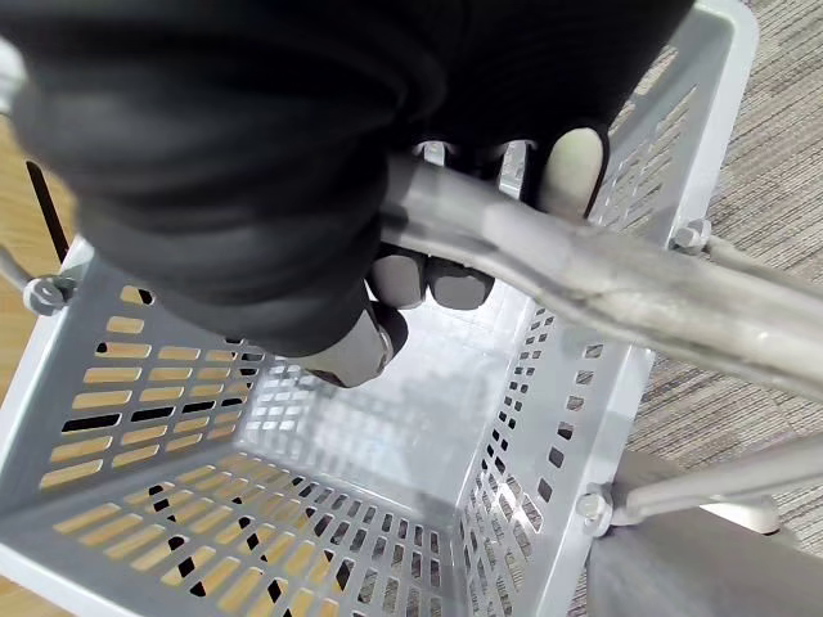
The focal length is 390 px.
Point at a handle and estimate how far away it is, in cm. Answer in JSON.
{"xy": [741, 324], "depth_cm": 6.4}
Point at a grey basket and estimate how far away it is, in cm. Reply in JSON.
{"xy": [187, 474], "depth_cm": 28.4}
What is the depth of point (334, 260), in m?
0.063
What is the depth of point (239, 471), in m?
0.323
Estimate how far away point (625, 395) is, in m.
0.150
